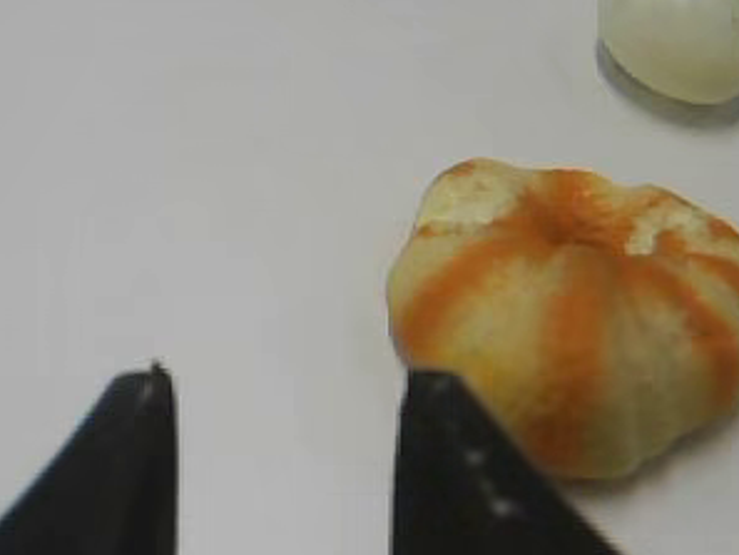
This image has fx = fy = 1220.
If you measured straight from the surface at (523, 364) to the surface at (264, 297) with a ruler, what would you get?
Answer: 9.2 centimetres or so.
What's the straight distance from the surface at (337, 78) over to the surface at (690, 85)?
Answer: I get 11.1 centimetres.
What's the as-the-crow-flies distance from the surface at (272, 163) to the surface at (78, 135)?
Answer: They're about 6.6 centimetres apart.
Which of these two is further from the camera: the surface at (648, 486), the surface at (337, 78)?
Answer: The surface at (337, 78), it's more distant.
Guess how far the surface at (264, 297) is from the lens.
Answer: Looks like 36.1 centimetres.
